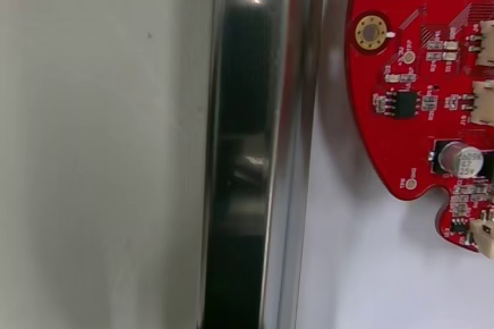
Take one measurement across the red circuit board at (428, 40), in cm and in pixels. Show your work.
True span: about 2.5 cm
Edges: (346, 40), (478, 40)
Span in the image = 478 - 346 = 132 px
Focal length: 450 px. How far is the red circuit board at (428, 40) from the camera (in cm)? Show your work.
Depth = focal length * true span / span in the image = 450 * 2.5 / 132 = 8.5 cm
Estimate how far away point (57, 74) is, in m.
0.099
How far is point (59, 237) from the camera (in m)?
0.109
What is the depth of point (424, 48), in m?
0.082
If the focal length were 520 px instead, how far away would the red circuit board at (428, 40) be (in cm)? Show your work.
Depth = focal length * true span / span in the image = 520 * 2.5 / 132 = 9.8 cm
